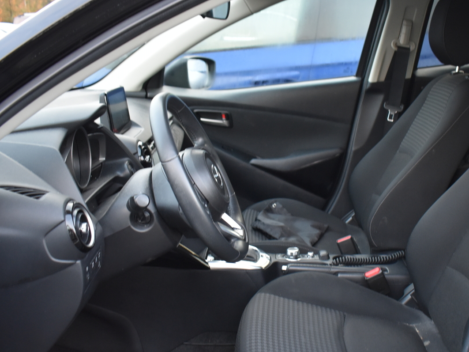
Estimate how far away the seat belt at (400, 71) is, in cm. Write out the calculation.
Endpoints: (406, 18), (394, 121)
Physical span: about 38.0 cm
Apparent span = sqrt((406 - 394)^2 + (121 - 18)^2) = 104 px
Focal length: about 540 px
Distance = focal length * physical span / apparent span = 540 * 38.0 / 104 = 197.3 cm
